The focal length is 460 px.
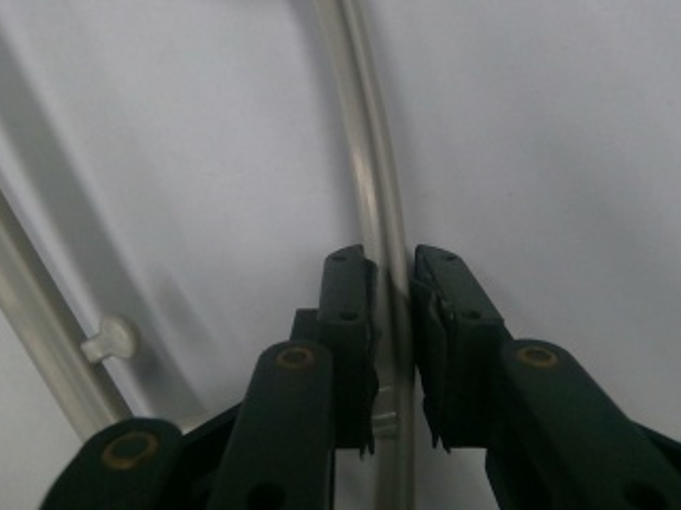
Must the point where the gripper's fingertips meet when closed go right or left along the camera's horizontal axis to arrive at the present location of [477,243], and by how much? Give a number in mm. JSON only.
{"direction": "right", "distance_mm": 21}

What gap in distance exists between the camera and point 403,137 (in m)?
0.106

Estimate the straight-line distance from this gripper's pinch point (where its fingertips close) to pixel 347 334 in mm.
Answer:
42

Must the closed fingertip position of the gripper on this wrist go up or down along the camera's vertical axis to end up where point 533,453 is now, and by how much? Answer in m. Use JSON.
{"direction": "down", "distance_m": 0.016}

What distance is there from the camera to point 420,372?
8.9 centimetres

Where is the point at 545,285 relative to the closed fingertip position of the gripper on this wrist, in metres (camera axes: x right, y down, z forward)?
(0.037, -0.001, -0.005)

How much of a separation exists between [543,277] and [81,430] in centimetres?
10.3

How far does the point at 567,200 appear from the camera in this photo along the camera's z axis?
0.107m

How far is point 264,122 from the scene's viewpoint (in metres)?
0.108

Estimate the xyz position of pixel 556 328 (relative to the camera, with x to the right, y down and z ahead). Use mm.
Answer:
(51, 17, 107)

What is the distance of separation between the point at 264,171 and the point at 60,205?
0.048 metres

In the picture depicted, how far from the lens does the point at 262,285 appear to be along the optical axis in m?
0.108

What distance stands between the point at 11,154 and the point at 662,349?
160mm

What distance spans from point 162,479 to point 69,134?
0.088m

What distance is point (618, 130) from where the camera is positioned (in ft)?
0.351

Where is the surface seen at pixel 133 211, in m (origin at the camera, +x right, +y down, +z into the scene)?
(-0.048, -0.010, 0.108)

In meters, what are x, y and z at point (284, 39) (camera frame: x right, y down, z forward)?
(-0.013, -0.051, 0.108)

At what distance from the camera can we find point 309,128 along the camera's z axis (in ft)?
0.354

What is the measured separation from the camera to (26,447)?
0.353ft

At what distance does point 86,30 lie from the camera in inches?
4.27

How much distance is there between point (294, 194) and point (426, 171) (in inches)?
1.23

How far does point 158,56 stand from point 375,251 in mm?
70
